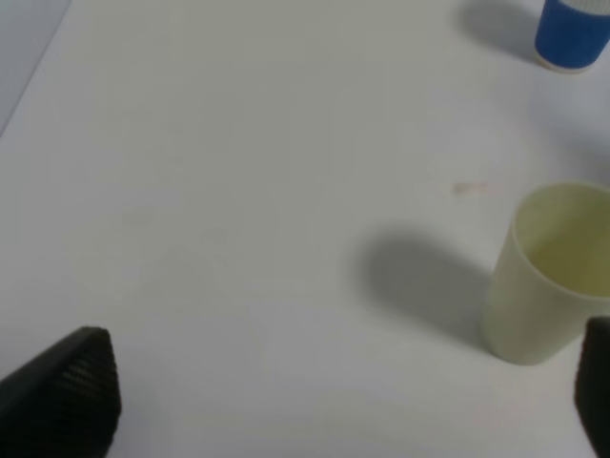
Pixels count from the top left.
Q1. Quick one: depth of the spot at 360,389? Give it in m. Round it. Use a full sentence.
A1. The camera sees the spot at 360,389 at a depth of 0.34 metres.

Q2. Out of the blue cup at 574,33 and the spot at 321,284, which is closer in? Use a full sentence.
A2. Comparing the blue cup at 574,33 with the spot at 321,284, the nearer to the camera is the spot at 321,284.

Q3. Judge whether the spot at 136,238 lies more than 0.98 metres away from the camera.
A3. No.

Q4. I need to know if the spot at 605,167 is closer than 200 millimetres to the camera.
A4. No.

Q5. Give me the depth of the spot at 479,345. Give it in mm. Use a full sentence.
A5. The estimated depth of the spot at 479,345 from the camera is 359 millimetres.

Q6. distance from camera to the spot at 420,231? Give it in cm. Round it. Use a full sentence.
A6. Relative to the camera, the spot at 420,231 sits at a depth of 42 centimetres.

